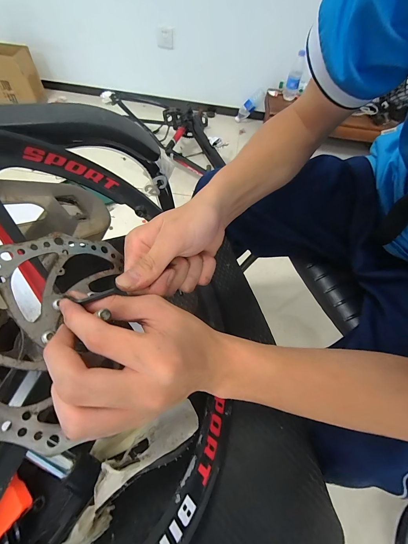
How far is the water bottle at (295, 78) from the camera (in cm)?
131.8
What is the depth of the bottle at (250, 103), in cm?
153.2
